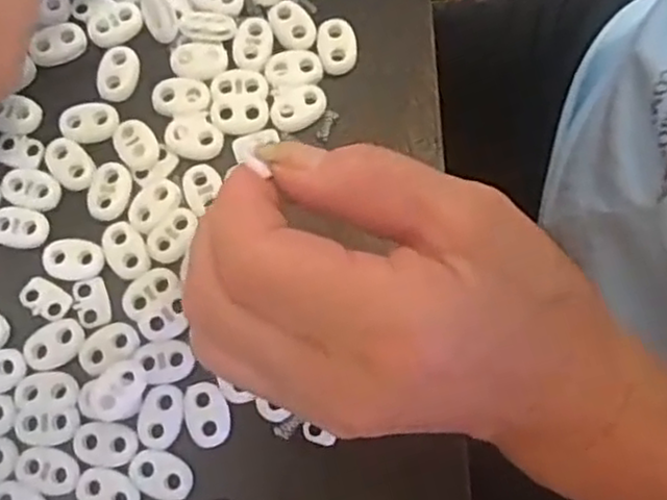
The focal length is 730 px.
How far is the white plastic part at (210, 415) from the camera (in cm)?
25.8
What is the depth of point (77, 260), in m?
0.270
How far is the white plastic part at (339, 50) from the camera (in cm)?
28.6
